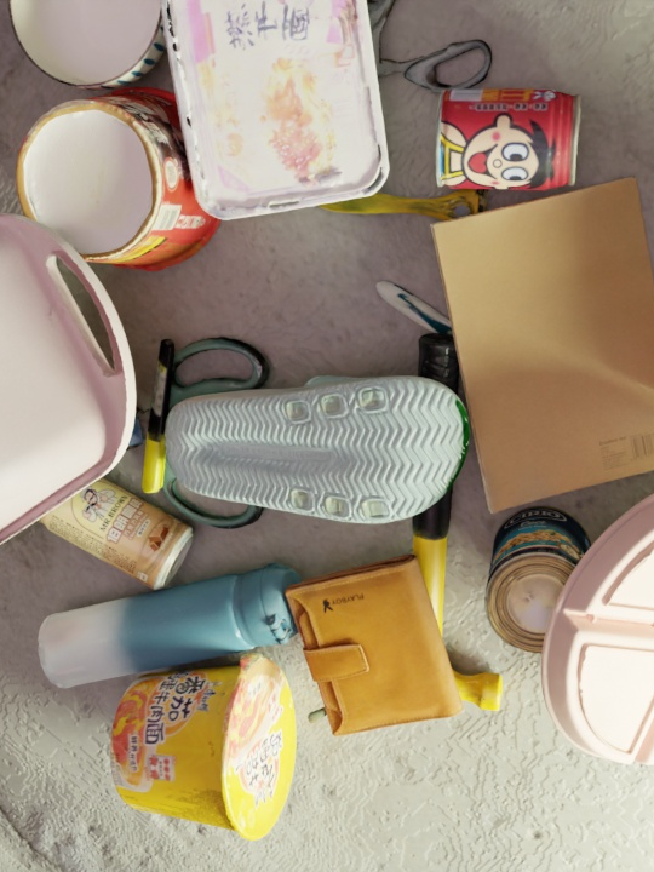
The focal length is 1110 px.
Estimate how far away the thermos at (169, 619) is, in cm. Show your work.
Edge pixels: (38, 657), (286, 601)
Real span across the view ≈ 20.7 cm
Apparent span = √((286 − 38)² + (657 − 601)²) = 254 px
Depth = focal length × real span ÷ apparent span = 1110 × 20.7 ÷ 254 = 90.5 cm
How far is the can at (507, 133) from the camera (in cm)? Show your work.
Edge pixels: (437, 141), (578, 141)
Real span across the view ≈ 9.6 cm
Apparent span = 578 − 437 = 141 px
Depth = focal length × real span ÷ apparent span = 1110 × 9.6 ÷ 141 = 75.6 cm
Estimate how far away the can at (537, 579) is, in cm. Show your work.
Edge pixels: (564, 511), (504, 642)
Real span across the view ≈ 10.4 cm
Apparent span = √((564 − 504)² + (642 − 511)²) = 144 px
Depth = focal length × real span ÷ apparent span = 1110 × 10.4 ÷ 144 = 80.2 cm
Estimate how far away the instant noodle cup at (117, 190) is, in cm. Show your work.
Edge pixels: (25, 215), (209, 215)
Real span across the view ≈ 13.3 cm
Apparent span = 209 − 25 = 184 px
Depth = focal length × real span ÷ apparent span = 1110 × 13.3 ÷ 184 = 80.2 cm
